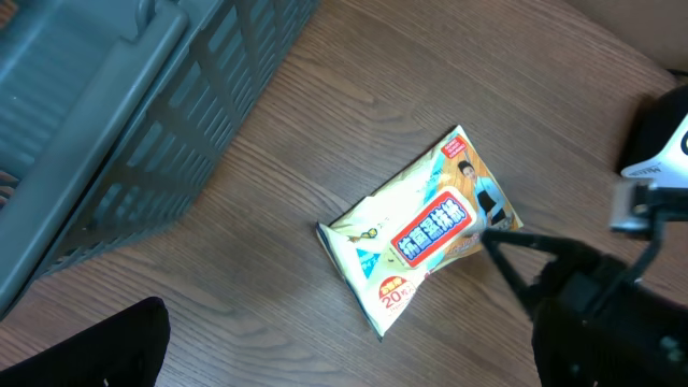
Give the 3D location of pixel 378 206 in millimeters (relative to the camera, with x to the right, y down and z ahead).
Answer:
(37, 13, 385)

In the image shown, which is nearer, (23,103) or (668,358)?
(668,358)

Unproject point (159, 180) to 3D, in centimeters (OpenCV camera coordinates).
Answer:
(-11.7, -0.9, 22.0)

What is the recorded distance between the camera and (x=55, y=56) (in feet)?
1.161

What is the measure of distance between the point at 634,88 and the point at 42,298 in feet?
2.417

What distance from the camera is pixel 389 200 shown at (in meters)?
0.385

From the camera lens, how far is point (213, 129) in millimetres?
267

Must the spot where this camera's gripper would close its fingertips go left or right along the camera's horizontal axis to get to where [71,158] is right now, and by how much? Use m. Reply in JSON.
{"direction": "left", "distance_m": 0.098}

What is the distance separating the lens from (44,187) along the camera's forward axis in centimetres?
12.3

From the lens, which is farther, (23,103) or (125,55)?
(23,103)

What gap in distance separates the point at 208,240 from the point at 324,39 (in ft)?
0.867

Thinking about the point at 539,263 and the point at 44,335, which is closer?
the point at 44,335

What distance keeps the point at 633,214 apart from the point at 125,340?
29.6 centimetres

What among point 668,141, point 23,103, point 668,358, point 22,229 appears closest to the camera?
point 22,229

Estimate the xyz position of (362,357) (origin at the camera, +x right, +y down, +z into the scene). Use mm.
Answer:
(20, 179, 384)

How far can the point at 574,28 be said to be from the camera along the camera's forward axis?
0.450m

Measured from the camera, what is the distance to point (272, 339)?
1.227 feet

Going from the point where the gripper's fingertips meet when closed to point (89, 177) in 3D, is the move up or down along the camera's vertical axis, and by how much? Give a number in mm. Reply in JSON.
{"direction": "up", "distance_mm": 40}

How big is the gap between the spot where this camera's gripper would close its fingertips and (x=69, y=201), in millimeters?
109

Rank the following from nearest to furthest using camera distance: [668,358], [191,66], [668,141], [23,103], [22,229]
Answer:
[22,229], [191,66], [668,358], [23,103], [668,141]

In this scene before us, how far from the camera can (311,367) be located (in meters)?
0.376

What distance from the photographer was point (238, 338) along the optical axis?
370 millimetres

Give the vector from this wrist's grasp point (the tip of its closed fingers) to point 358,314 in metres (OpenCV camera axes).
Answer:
(0.016, 0.099, 0.292)

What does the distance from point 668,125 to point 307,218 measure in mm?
423

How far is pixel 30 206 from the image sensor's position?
12.2 cm

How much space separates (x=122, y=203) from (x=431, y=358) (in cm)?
35.0

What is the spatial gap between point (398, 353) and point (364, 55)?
1.131 ft
